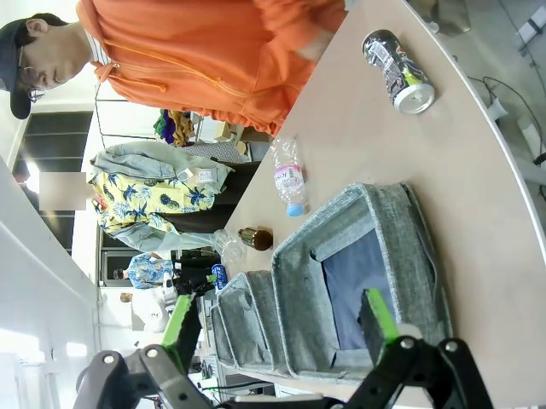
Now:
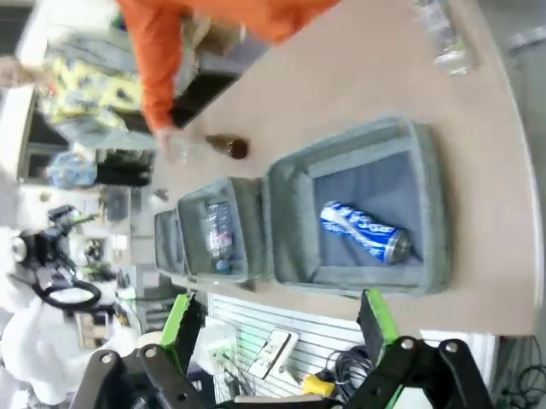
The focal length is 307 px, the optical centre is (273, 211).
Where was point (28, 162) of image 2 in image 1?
[105, 266]
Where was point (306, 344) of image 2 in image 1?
out of view
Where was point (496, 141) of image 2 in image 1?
[479, 176]
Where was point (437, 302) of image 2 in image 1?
hidden
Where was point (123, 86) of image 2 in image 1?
[164, 193]
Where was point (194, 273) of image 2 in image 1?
[241, 364]
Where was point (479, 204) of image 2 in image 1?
[474, 258]
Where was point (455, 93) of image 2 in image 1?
[424, 134]
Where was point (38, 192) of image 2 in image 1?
[118, 293]
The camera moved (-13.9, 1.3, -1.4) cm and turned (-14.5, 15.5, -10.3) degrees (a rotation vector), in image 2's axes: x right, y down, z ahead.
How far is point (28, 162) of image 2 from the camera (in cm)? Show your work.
Match in image 1: (105, 266)
Lens distortion: too large to triangulate
Depth ~ 475.0 cm
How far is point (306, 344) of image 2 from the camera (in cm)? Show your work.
Match in image 1: out of view, so can't triangulate
Depth ~ 75.6 cm
